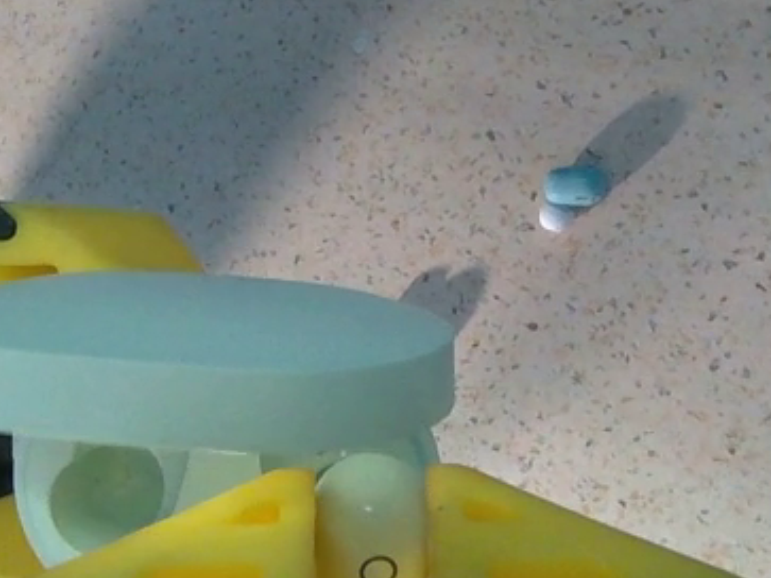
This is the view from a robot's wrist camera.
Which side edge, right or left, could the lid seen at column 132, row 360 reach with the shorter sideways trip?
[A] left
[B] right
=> A
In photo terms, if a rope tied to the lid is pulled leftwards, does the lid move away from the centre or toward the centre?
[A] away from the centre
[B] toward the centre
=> A
